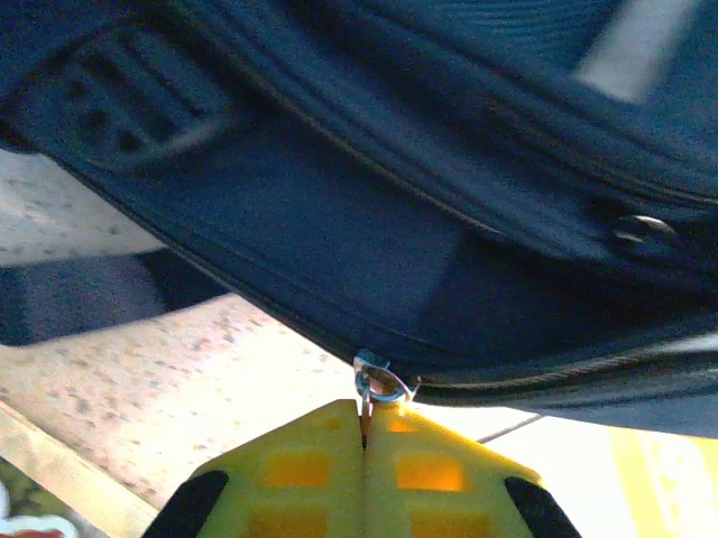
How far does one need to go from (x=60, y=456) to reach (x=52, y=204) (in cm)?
8.6

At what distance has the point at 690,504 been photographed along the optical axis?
0.614 ft

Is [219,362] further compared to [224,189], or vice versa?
[219,362]

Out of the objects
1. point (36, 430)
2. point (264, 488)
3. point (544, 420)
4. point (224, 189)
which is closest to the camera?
point (264, 488)

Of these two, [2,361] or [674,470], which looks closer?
[2,361]

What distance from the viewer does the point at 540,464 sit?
0.179 metres

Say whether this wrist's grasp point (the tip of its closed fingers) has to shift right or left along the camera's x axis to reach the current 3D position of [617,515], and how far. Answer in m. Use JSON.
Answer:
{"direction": "right", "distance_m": 0.108}

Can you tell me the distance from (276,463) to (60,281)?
0.407ft

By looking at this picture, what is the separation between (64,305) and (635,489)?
0.237 m

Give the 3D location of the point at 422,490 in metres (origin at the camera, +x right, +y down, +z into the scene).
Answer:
(0.009, 0.031, 0.060)

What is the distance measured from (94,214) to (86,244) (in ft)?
0.037

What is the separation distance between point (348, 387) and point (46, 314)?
0.110m

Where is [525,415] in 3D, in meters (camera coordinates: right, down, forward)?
(0.069, 0.061, 0.180)

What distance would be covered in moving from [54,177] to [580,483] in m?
0.237

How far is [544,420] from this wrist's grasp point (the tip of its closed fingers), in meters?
0.119

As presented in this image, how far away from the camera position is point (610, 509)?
0.182 metres

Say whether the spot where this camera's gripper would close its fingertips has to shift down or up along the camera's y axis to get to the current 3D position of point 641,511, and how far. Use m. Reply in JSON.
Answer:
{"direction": "down", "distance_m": 0.069}

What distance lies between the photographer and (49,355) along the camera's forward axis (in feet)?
0.492

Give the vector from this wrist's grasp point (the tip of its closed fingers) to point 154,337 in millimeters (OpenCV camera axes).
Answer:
(-75, -9, 64)

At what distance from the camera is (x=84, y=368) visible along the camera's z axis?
15.2 cm

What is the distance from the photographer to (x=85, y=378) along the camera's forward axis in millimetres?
152

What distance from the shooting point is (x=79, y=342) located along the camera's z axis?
15.2cm

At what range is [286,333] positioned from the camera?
16.5 centimetres

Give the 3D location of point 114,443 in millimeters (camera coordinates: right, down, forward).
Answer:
(-86, 61, 152)

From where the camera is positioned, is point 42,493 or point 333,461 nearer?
point 333,461

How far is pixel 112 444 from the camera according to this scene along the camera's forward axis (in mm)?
152

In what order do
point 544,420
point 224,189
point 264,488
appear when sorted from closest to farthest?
point 264,488 → point 224,189 → point 544,420
